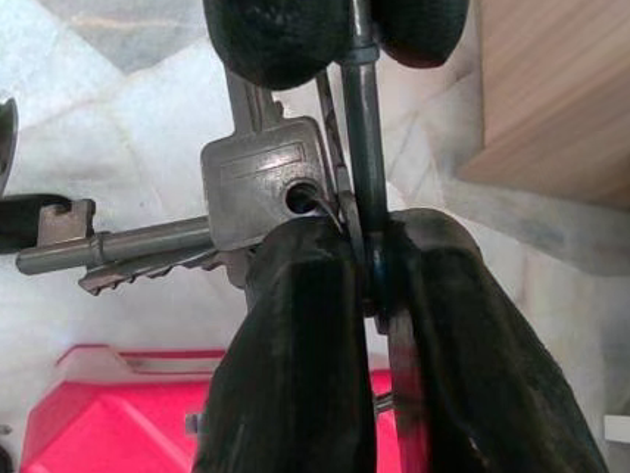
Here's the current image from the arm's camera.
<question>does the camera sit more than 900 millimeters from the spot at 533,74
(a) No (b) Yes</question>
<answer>a</answer>
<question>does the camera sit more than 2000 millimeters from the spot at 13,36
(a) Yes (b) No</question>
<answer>b</answer>
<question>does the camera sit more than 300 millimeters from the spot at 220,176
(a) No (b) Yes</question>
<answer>a</answer>
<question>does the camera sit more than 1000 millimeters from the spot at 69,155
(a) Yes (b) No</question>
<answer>b</answer>
